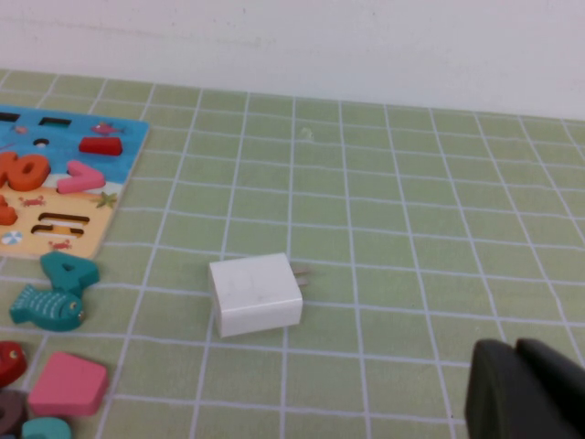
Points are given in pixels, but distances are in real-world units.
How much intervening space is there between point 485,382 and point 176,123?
0.368m

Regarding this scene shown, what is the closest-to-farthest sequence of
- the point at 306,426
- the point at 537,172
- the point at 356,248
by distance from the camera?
1. the point at 306,426
2. the point at 356,248
3. the point at 537,172

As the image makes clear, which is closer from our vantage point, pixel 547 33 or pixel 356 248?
pixel 356 248

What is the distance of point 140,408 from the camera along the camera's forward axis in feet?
0.865

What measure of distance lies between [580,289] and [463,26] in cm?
22.1

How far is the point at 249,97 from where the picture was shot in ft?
1.541

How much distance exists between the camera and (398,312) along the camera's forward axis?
12.67 inches

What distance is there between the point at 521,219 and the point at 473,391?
0.315 meters

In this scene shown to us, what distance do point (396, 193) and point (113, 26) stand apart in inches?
10.06

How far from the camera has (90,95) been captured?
1.453ft

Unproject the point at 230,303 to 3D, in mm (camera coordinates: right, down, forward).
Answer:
(-28, 40, 287)

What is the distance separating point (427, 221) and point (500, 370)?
292mm

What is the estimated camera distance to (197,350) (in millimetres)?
289

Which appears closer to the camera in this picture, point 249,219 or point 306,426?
point 306,426

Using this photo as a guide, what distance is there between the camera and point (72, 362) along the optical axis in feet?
0.882

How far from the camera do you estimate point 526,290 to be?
0.345 meters

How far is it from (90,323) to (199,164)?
0.148 metres

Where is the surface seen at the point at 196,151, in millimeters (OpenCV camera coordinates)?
(-66, -55, 410)

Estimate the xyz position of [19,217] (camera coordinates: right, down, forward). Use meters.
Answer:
(-0.161, -0.005, 0.339)

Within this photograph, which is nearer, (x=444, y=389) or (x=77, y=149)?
(x=444, y=389)

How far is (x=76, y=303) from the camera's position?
291 mm

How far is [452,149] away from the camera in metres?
0.446

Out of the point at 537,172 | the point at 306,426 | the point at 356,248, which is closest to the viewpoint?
the point at 306,426
